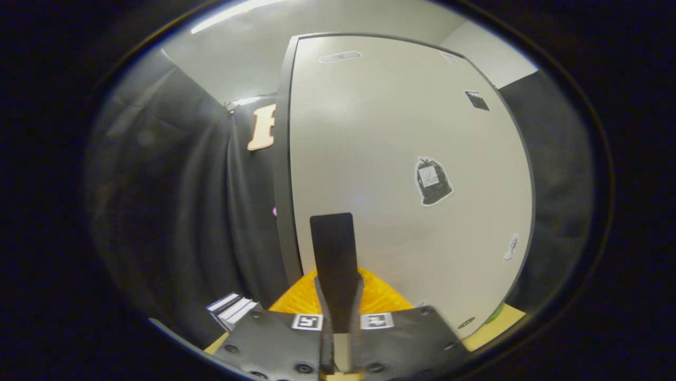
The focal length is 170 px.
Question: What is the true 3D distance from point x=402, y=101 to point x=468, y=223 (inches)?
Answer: 6.2 inches.

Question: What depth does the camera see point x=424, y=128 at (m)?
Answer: 0.144 metres.

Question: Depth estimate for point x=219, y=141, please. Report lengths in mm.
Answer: 672 millimetres.

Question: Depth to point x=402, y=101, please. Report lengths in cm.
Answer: 14.8 centimetres.

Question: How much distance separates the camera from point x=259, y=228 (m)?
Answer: 0.703 metres.

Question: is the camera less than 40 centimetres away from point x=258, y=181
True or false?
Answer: False.

